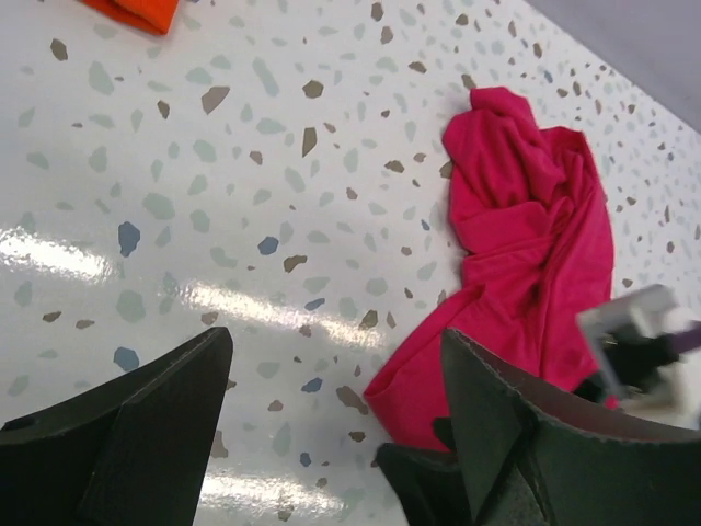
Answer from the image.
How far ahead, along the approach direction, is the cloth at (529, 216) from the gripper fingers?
approximately 207 mm
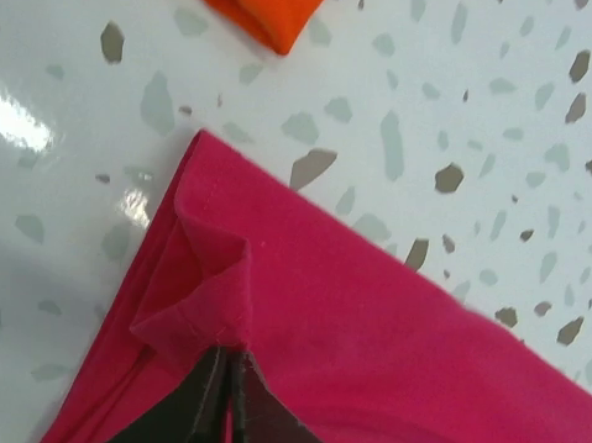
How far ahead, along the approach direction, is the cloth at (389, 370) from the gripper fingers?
approximately 42 mm
